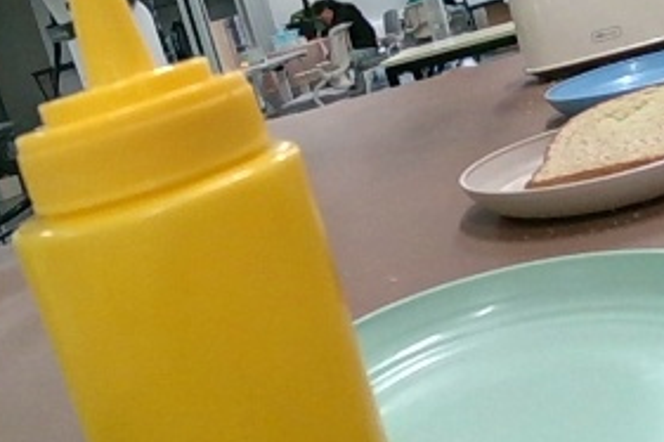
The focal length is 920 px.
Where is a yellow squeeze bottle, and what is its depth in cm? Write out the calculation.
Pixel: (173, 249)
Opposite edges: (67, 378), (338, 294)
Size in the image = sqrt((338 - 67)^2 + (378 - 294)^2) = 284 px
Actual size: about 4.3 cm
Depth = focal length * actual size / size in the image = 920 * 4.3 / 284 = 13.9 cm
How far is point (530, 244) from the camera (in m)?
0.529
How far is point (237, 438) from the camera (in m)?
0.132
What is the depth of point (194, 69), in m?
0.141
